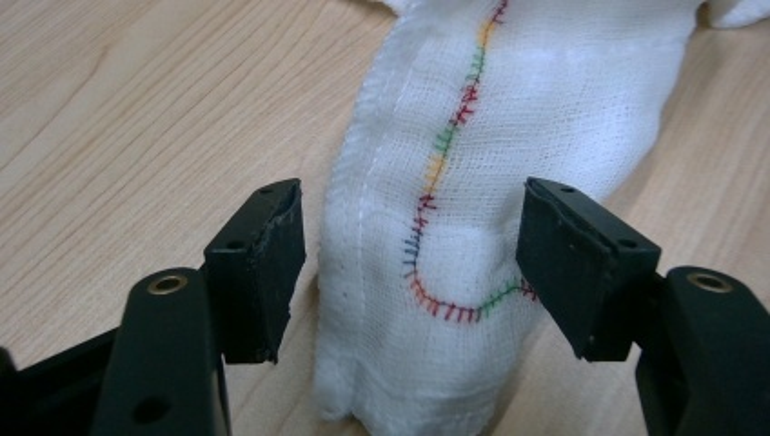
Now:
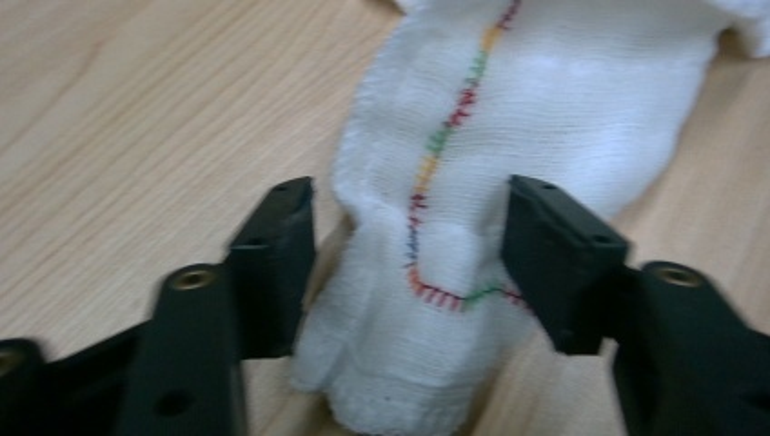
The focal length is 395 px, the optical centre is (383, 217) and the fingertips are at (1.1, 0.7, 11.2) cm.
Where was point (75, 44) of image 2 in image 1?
[87, 47]
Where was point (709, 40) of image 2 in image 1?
[691, 15]
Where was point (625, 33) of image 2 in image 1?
[614, 16]
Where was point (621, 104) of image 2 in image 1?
[618, 86]
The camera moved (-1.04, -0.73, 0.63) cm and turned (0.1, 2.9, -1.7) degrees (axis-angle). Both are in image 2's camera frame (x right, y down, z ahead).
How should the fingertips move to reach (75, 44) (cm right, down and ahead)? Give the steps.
Same point in image 1: (87, 47)
Lens distortion: small
Corrected for the turn = (87, 47) rotated by (-0.1, -2.9, 1.7) degrees = (60, 32)
Disparity in x = 60 - 75 = -15 px
Pixels from centre = 60 - 383 = -323 px
Depth = (focal length × move right - pixels from centre × move ahead) / disparity = (395 × (-1.04) - (-323) × 0.63) / (-15) = (-410.8 - (-203.49)) / (-15) = -207.31 / (-15) = 13.8 cm
Right of the camera ≈ -10.9 cm
Down from the camera ≈ -6.2 cm
From the fingertips = (right, down, depth) - fingertips = (-10.9, -6.2, 13.8) - (1.1, 0.7, 11.2) = (-12.0, -6.9, 2.6) cm
Would the fingertips close on that exact spot? no
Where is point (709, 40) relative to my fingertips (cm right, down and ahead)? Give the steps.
Same point in image 1: (691, 15)
Lens distortion: small
Corrected for the turn = (691, 15) rotated by (-0.1, -2.9, 1.7) degrees = (665, 32)
Disparity in x = 665 - 709 = -44 px
Pixels from centre = 665 - 383 = 282 px
Depth = (focal length × move right - pixels from centre × move ahead) / disparity = (395 × (-1.04) - 282 × 0.63) / (-44) = (-410.8 - 177.66) / (-44) = -588.46 / (-44) = 13.4 cm
Right of the camera ≈ 11.2 cm
Down from the camera ≈ -6.1 cm
From the fingertips = (right, down, depth) - fingertips = (11.2, -6.1, 13.4) - (1.1, 0.7, 11.2) = (10.1, -6.8, 2.2) cm
Would the fingertips close on that exact spot? no
